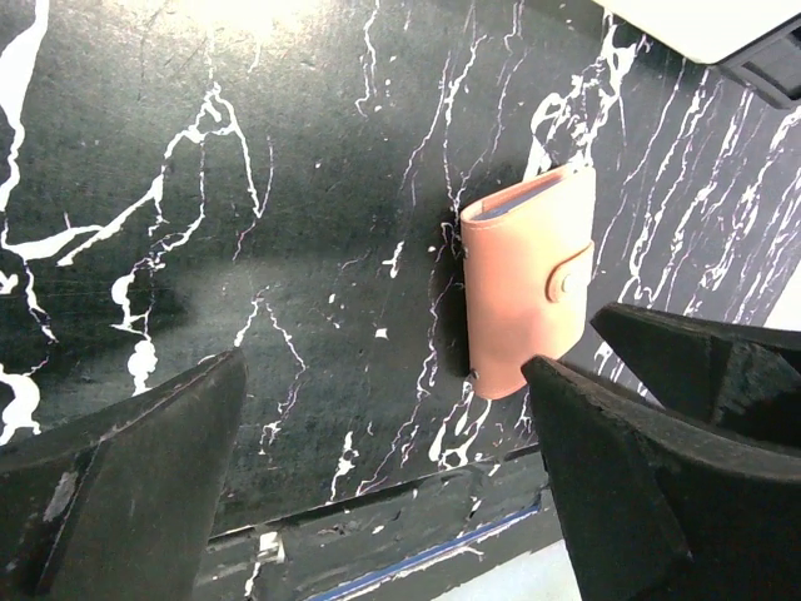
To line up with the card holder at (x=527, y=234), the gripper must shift right.
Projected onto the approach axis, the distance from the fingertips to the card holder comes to 8 centimetres.
